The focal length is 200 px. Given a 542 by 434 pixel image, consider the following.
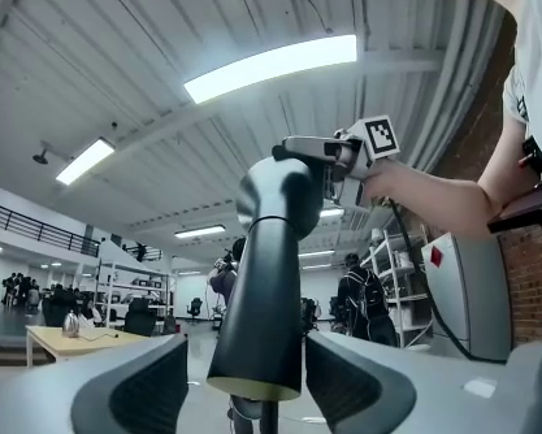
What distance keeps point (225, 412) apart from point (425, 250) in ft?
8.435

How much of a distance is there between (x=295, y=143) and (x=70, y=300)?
9.015ft

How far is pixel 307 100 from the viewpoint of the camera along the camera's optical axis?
1825 mm

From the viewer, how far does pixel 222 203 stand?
3547mm

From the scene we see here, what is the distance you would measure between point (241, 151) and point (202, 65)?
1.134m

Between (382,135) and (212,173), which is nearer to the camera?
(382,135)

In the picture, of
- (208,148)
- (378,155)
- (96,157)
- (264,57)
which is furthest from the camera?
(208,148)

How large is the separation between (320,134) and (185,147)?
160.9 cm

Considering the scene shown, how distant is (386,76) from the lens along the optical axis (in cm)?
155.9

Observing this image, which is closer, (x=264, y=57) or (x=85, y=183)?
(x=264, y=57)

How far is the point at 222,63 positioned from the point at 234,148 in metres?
1.060

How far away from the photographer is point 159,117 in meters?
1.746

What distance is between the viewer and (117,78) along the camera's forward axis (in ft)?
4.082

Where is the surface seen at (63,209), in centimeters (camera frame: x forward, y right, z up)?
(263.1, -403.3, 25.7)

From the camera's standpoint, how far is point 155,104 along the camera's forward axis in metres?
1.600

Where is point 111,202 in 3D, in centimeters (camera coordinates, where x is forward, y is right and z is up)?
(292.1, -289.9, 34.1)

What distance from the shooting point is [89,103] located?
133.1 centimetres

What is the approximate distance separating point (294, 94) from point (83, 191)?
3.514 meters

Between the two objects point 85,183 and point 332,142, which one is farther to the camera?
point 85,183

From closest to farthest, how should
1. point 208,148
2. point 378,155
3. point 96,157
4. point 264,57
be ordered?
point 378,155
point 264,57
point 96,157
point 208,148

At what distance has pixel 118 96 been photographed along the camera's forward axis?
4.601ft

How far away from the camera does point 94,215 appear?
124.88 inches

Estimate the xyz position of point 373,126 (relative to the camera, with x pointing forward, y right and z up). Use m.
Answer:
(0.278, 0.157, 0.138)
